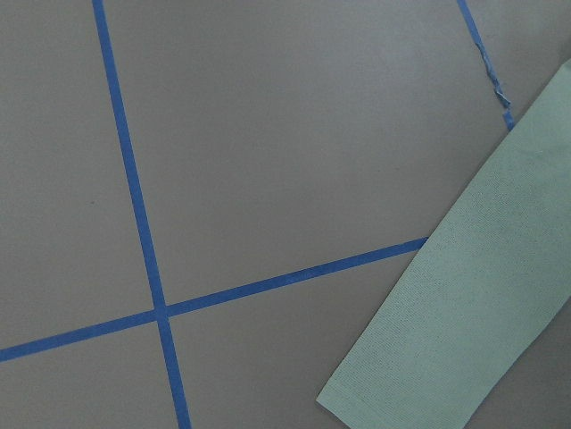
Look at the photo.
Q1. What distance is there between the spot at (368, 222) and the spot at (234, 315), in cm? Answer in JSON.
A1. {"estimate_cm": 15.7}

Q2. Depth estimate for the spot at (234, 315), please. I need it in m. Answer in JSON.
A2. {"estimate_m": 0.375}

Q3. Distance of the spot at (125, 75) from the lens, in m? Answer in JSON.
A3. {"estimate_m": 0.411}

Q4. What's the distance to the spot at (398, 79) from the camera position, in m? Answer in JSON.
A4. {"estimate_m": 0.449}

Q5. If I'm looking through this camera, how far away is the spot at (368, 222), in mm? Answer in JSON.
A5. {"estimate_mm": 410}

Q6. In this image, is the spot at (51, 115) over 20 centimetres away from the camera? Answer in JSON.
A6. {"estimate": true}

